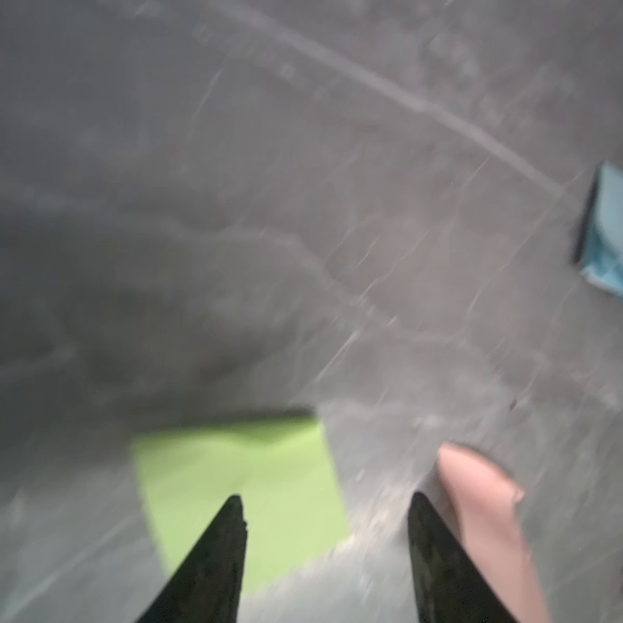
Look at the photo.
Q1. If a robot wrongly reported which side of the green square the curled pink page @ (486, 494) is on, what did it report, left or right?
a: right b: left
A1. b

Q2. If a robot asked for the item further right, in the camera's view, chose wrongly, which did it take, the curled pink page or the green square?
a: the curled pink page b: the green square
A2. b

